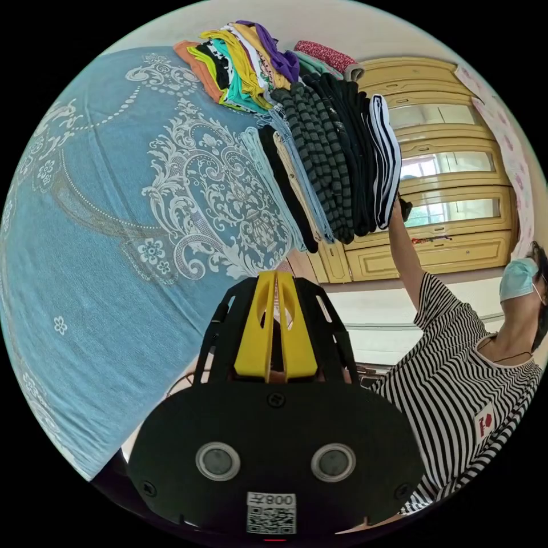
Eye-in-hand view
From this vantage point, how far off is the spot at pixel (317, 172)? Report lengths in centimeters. 20.1 cm
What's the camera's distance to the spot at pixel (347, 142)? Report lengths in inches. 5.8 in
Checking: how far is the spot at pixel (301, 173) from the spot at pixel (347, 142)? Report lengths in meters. 0.084 m
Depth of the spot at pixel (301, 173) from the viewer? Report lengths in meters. 0.210 m
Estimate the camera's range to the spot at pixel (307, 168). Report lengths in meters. 0.202 m
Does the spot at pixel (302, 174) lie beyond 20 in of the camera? no
